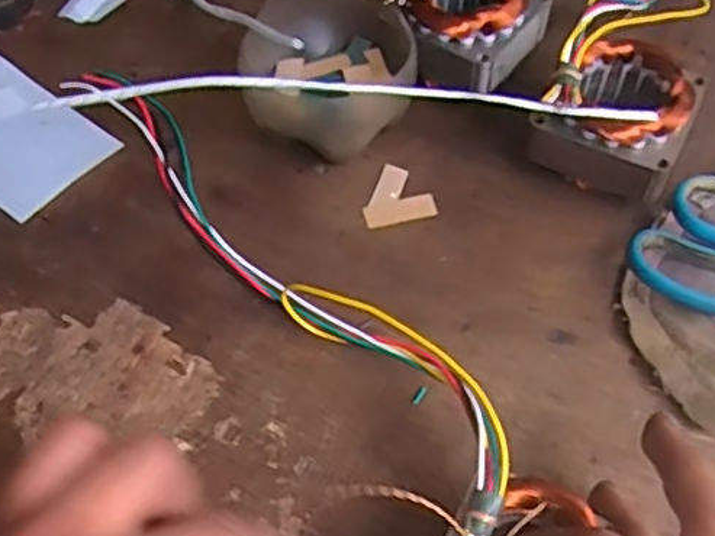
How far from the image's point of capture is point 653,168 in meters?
0.401

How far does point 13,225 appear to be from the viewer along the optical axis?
1.390 ft

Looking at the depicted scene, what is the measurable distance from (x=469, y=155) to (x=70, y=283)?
0.220 metres

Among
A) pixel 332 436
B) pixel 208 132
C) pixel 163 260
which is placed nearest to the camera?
pixel 332 436

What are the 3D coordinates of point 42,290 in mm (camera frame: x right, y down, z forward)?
(-156, 11, 403)

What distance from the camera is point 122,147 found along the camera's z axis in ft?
1.484

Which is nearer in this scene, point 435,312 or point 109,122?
point 435,312

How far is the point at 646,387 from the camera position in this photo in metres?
0.371

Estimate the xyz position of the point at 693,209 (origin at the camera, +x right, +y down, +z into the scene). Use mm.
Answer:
(174, -30, 422)

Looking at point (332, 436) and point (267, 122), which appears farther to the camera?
point (267, 122)

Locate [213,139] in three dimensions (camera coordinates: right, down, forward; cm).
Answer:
(-8.0, -7.2, 45.6)

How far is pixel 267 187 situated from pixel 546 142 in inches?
5.86

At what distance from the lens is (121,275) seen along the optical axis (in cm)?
40.7

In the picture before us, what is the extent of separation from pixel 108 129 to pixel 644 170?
0.284 metres

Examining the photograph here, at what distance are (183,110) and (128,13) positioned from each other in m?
0.103

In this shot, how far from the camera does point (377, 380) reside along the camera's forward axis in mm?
374

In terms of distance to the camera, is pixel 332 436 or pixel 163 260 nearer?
pixel 332 436

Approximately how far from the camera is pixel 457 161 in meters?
0.448

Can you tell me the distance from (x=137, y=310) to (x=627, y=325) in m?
0.236

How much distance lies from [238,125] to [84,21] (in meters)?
0.137

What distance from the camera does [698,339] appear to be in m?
0.378

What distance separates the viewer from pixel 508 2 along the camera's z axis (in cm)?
44.4

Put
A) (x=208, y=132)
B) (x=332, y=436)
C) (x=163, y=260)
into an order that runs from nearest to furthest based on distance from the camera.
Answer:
(x=332, y=436), (x=163, y=260), (x=208, y=132)
